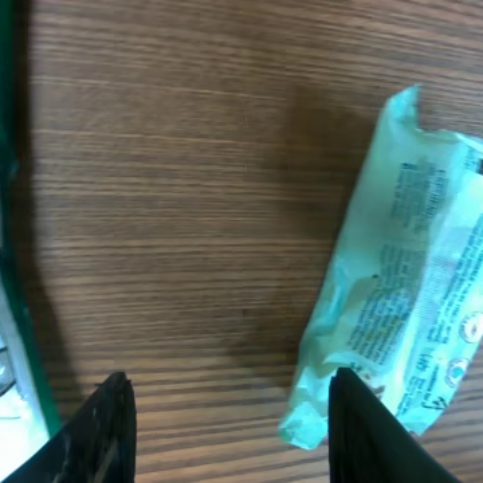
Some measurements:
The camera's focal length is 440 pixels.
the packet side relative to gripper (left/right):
right
